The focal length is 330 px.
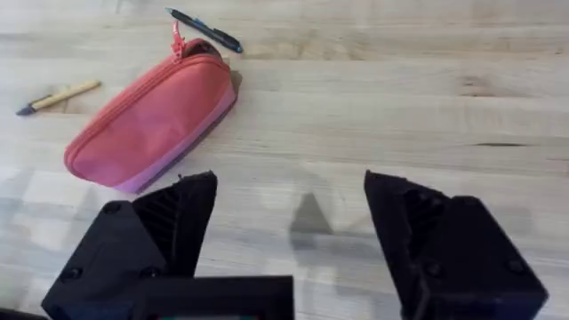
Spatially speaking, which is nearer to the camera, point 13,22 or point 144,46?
point 144,46

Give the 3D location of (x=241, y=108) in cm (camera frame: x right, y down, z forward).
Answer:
(-6.4, -6.5, 44.5)

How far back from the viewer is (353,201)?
0.393 metres

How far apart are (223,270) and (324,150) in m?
0.198

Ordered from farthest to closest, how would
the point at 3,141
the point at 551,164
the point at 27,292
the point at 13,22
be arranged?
the point at 13,22
the point at 3,141
the point at 27,292
the point at 551,164

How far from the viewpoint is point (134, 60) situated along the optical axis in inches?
19.45

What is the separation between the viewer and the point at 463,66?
39.8cm

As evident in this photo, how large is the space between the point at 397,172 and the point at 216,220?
236mm

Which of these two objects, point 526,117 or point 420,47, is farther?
point 420,47

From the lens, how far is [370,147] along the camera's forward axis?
40.2cm

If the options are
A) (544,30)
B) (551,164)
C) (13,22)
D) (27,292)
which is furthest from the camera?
(13,22)

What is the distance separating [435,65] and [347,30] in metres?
0.122

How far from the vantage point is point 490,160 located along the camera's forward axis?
0.373 meters

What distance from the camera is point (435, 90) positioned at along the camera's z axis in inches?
15.72

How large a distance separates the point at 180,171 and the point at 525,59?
0.454 meters

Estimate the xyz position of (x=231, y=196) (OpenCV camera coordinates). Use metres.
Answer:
(-0.074, 0.053, 0.424)

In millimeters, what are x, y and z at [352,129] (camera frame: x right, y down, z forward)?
(81, -33, 410)

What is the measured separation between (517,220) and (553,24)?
23.9 cm

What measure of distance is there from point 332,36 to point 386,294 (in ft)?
1.087

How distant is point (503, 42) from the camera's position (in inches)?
15.53

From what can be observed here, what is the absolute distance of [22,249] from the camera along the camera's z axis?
0.470 meters

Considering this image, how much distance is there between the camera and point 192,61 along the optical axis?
374mm
